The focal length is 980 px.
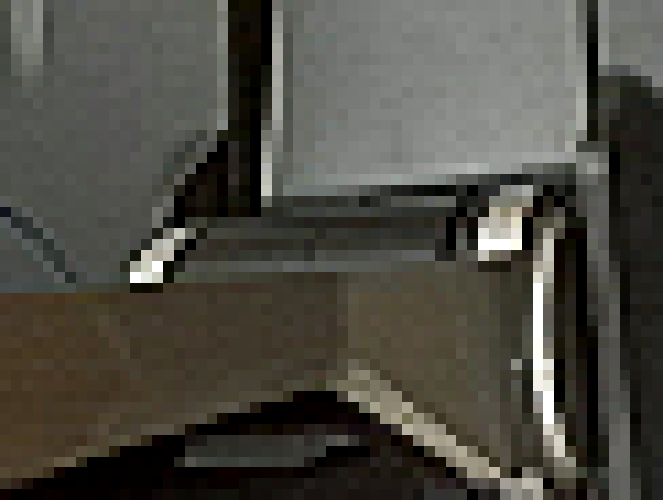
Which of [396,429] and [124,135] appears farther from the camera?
[124,135]

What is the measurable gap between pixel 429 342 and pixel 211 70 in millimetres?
274

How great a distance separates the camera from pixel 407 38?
1.624 ft

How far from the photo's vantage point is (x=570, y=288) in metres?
0.335

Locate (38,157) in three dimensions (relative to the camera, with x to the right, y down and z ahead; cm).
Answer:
(-15.2, -5.0, 56.6)

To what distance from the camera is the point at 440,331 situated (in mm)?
291

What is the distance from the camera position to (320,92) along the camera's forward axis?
51.5cm

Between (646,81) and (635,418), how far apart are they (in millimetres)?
137

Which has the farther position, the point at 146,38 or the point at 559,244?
the point at 146,38

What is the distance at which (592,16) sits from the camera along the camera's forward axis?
1.335 feet

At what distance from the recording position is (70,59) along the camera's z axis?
56.1cm

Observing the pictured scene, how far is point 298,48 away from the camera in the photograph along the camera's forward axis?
525mm

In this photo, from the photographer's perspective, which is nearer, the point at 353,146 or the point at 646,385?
the point at 646,385

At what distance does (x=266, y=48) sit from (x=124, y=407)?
0.369 meters

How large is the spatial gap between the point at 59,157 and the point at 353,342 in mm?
345

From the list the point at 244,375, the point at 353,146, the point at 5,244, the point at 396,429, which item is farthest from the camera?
the point at 5,244

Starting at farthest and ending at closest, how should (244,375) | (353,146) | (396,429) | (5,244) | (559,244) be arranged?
1. (5,244)
2. (353,146)
3. (559,244)
4. (396,429)
5. (244,375)

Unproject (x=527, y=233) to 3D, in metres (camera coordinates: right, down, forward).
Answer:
(0.066, -0.005, 0.325)

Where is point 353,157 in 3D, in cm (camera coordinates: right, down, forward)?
(1.2, -4.7, 49.9)

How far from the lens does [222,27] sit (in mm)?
517

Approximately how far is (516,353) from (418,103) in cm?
19.8

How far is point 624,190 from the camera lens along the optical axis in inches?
15.05

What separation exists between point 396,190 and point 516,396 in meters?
0.181
